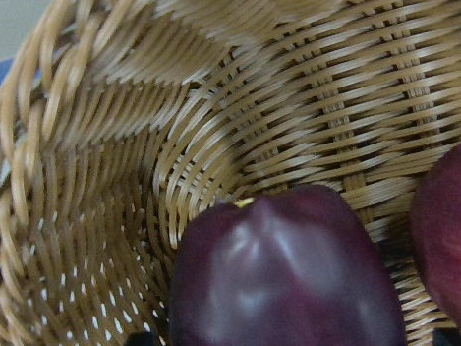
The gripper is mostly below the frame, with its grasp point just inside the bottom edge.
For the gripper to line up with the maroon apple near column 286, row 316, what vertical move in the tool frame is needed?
2.0cm up
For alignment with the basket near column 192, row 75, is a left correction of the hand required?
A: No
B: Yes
B
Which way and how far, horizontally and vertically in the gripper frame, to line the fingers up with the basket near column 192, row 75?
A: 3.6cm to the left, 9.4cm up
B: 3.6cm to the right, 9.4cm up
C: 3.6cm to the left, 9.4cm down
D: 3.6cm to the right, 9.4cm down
A
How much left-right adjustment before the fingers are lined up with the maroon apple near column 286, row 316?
0.3cm to the left
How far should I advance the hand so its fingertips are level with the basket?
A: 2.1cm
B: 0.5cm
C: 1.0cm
A
